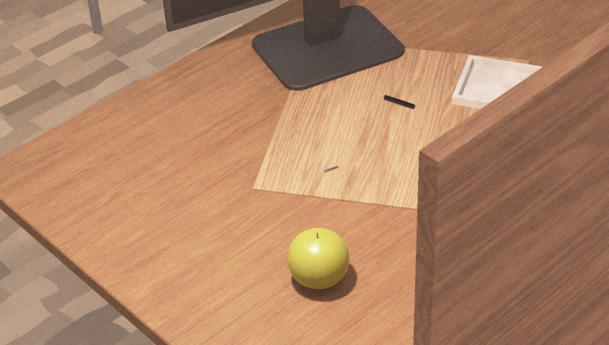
1. Between the monitor at (x=305, y=41) and pixel (x=475, y=242), what's closest to the camera?
pixel (x=475, y=242)
2. the depth at pixel (x=263, y=6), in cm?
344 centimeters
3. From the camera's viewpoint, is pixel (x=164, y=28) closer in than pixel (x=298, y=269)? Reply YES or NO.
NO
4. Could you check which is nearer to the camera, pixel (x=107, y=72) or pixel (x=195, y=2)?
pixel (x=195, y=2)
